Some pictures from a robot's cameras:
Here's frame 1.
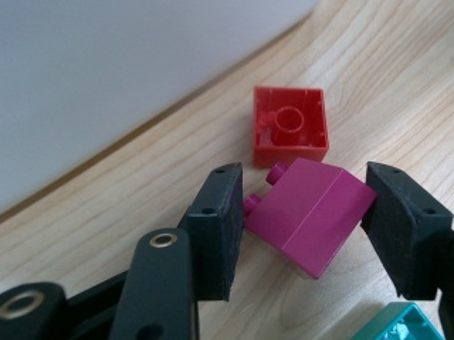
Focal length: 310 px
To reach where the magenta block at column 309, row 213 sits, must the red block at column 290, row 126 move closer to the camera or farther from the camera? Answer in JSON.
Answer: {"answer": "closer"}
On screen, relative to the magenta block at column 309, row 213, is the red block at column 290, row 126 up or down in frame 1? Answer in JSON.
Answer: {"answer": "up"}
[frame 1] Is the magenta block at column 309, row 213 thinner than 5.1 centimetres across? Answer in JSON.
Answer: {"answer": true}
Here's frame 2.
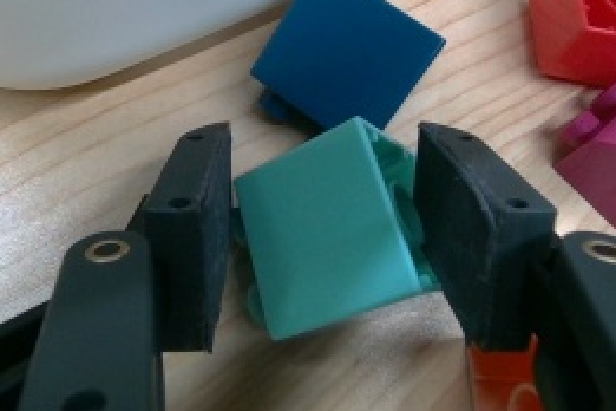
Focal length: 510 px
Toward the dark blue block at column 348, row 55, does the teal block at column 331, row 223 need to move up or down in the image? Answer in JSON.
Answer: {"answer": "up"}
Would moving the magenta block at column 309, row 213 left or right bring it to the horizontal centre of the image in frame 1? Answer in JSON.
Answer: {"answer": "left"}
